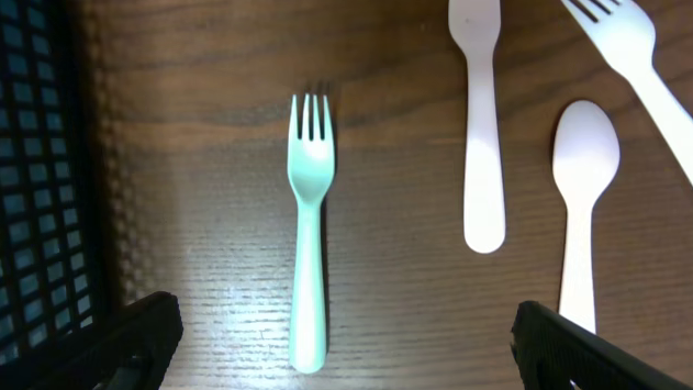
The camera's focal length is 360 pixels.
What's the range from the camera to pixel (448,13)? Measure in meters. Return JSON.
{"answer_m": 0.184}
Range to pixel (546,265)? Measure in meters. Return JSON.
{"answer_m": 0.203}
Depth reading at pixel (189,326)? Measure in meters. Return JSON.
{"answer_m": 0.218}
How far away does pixel (346,89) sit from the point where this was shot? Measure in meters. Return JSON.
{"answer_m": 0.193}
Estimate the camera's range to pixel (504,138). Measure in meters. Return JSON.
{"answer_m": 0.193}
